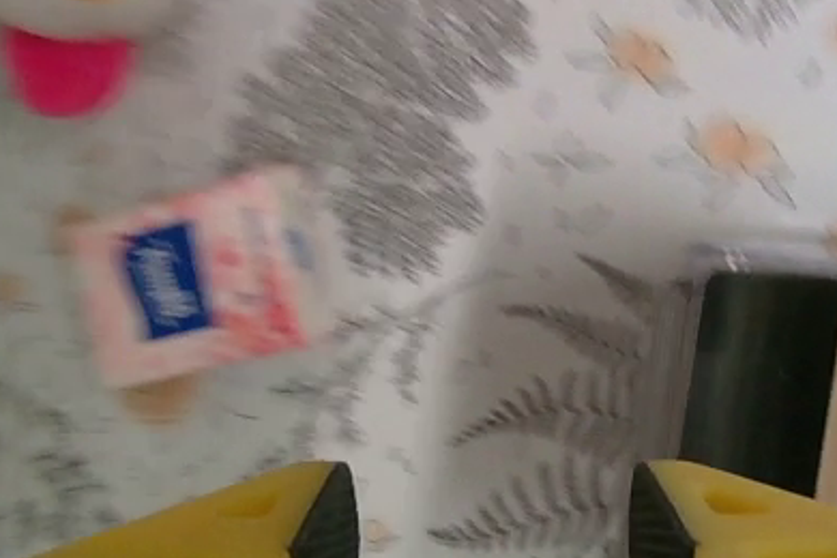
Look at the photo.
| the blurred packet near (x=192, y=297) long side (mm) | 78 |
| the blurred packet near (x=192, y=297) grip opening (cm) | 5.0 |
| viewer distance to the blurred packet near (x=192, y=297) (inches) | 9.6 |
